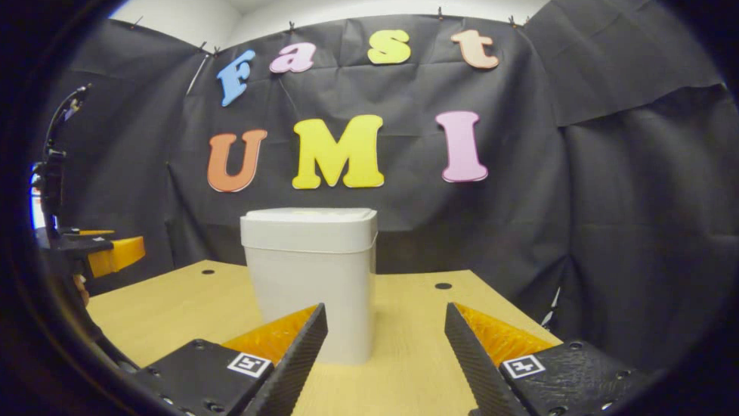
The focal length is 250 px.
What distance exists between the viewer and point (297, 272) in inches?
12.50

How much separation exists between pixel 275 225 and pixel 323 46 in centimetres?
106.5

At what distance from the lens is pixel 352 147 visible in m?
0.86

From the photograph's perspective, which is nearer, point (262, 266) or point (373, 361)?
point (262, 266)

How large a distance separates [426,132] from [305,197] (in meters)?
0.53

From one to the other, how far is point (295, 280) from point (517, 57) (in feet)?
3.81

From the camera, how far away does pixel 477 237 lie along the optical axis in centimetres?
80.4

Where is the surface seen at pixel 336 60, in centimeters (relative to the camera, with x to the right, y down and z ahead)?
(-16.4, -74.1, 87.7)

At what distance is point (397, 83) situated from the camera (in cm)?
84.4

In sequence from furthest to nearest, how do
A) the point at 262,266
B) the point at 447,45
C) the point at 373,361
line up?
the point at 447,45 > the point at 373,361 > the point at 262,266

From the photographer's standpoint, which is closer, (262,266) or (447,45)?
(262,266)

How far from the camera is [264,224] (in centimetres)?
31.1

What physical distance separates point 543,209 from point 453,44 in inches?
34.55

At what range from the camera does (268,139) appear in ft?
2.98

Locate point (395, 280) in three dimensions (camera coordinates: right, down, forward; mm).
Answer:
(86, 284, 790)

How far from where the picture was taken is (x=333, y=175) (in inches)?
34.45

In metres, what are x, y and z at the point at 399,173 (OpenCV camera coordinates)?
(0.105, -0.138, 0.840)

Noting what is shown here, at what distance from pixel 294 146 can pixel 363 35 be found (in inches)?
27.30

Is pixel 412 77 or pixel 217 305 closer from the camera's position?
pixel 217 305

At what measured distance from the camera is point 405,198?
2.725ft

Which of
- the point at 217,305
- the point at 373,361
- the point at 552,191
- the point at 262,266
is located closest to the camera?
the point at 262,266

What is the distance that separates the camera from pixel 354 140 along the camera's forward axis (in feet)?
2.83

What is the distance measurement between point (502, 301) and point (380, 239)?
1.550 ft
